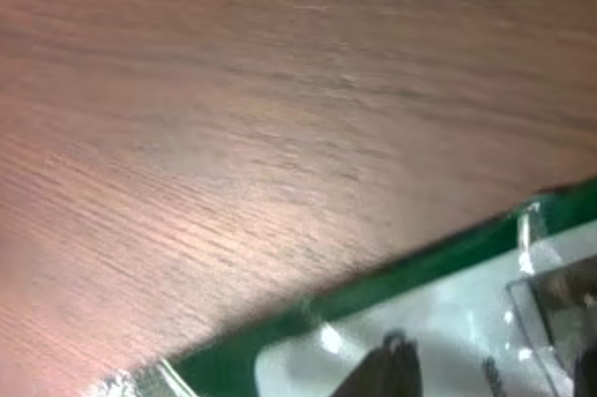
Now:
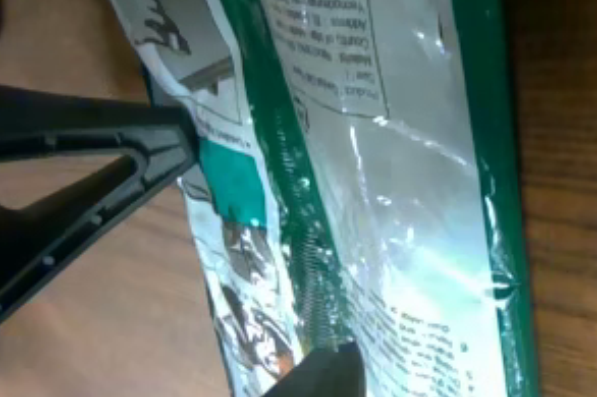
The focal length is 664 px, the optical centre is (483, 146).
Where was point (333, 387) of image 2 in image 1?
on the gripper
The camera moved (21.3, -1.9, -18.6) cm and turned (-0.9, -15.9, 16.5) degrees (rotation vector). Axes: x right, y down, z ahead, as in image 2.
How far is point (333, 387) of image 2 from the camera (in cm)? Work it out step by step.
In image 1: it moves with the camera, so can't triangulate
Depth ≈ 8.0 cm
